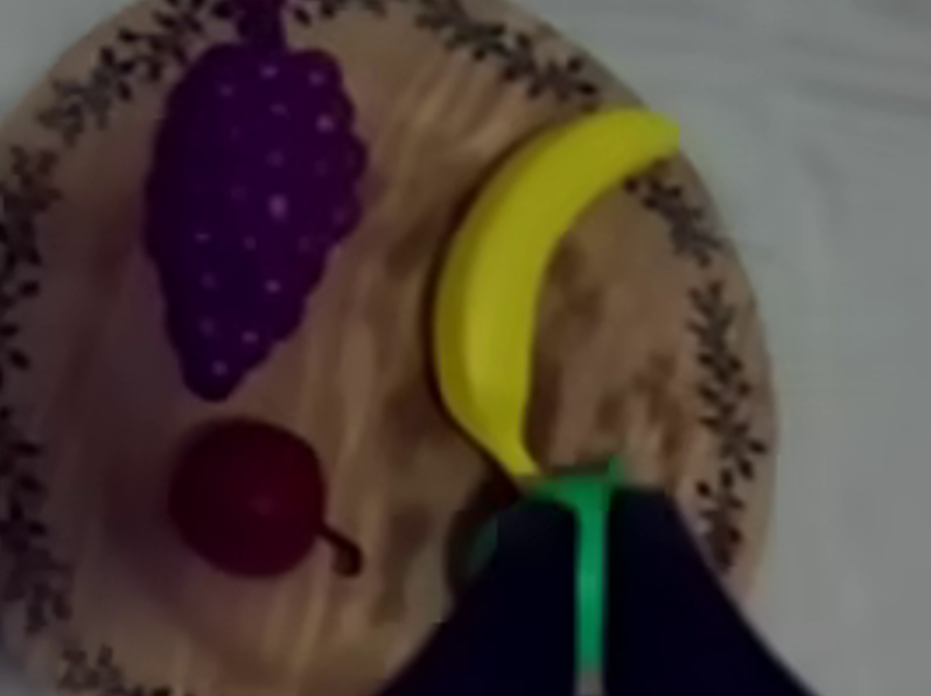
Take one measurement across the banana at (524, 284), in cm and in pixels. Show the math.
True size: about 12.6 cm
Edges: (464, 427), (597, 115)
Size in pixels = sqrt((597 - 464)^2 + (427 - 115)^2) = 339 px
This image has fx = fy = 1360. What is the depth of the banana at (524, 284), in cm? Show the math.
Depth = focal length * true size / size in pixels = 1360 * 12.6 / 339 = 50.5 cm
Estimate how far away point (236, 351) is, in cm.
41.9
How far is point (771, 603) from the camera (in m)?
0.537
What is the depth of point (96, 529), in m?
0.397
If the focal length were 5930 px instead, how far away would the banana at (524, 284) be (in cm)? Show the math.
Depth = focal length * true size / size in pixels = 5930 * 12.6 / 339 = 220.4 cm
